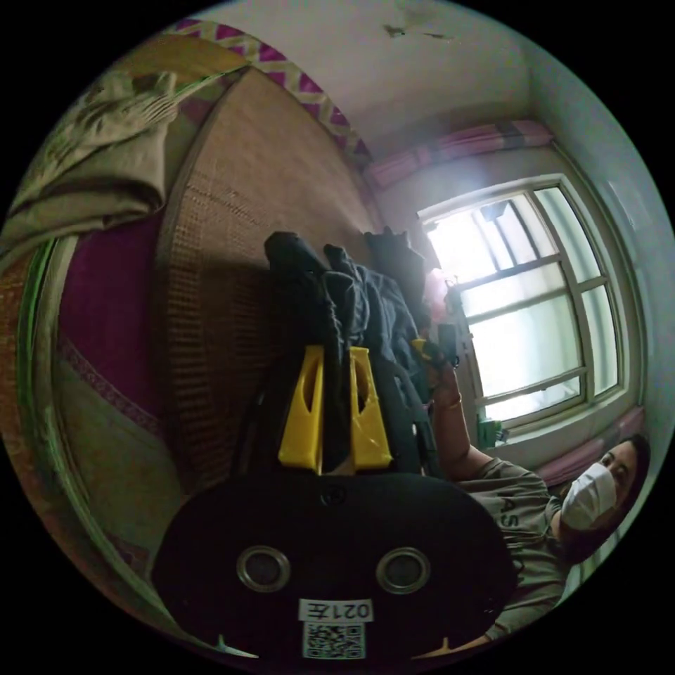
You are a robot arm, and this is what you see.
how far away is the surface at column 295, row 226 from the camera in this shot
About 34.2 cm.
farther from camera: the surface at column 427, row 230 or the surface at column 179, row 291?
The surface at column 427, row 230.
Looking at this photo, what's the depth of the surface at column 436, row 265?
About 149.0 cm.
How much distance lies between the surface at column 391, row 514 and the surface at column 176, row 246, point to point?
About 24.8 cm.
